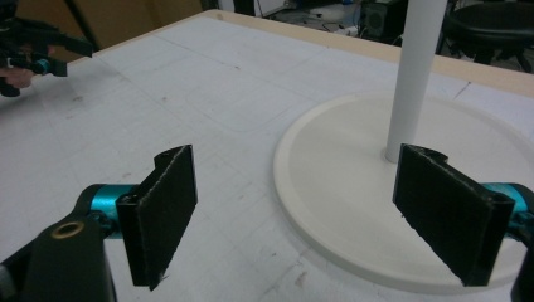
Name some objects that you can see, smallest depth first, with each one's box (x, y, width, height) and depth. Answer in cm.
- white round base stand: [273, 94, 261, 200]; 21.5 cm
- black stool: [442, 3, 92, 70]; 85.1 cm

